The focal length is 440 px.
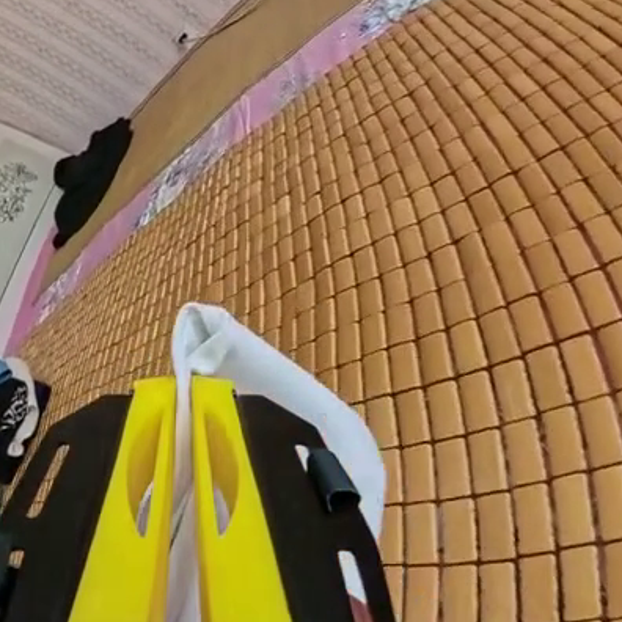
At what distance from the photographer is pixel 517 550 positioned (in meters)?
0.199

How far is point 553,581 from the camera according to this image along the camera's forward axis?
179mm

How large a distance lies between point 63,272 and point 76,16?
0.919m

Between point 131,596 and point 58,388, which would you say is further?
point 58,388

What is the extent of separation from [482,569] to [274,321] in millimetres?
276

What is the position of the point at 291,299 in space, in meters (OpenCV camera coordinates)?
(-0.018, -0.011, 0.412)

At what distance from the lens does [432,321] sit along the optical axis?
0.304 meters

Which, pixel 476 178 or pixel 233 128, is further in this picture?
pixel 233 128

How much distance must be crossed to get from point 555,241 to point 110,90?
5.294 ft

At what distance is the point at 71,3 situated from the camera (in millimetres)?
1145

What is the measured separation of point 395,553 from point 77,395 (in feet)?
1.853

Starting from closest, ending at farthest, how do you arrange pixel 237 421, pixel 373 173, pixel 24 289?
pixel 237 421 → pixel 373 173 → pixel 24 289

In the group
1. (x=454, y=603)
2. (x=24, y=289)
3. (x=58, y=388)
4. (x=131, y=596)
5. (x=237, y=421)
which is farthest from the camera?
(x=24, y=289)

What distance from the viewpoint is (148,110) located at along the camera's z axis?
51.56 inches

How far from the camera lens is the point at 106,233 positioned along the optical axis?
0.948m

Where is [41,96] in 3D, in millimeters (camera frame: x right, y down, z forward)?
(-939, -855, 1357)

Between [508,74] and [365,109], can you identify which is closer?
[508,74]

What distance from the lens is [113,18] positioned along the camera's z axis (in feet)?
4.008

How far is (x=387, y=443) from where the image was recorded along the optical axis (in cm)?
27.6

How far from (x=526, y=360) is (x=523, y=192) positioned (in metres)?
0.127

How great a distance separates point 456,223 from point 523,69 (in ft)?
0.572

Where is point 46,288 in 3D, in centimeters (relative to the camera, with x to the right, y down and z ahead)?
(-76.2, -8.8, 113.2)

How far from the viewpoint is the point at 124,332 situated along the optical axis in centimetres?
61.3
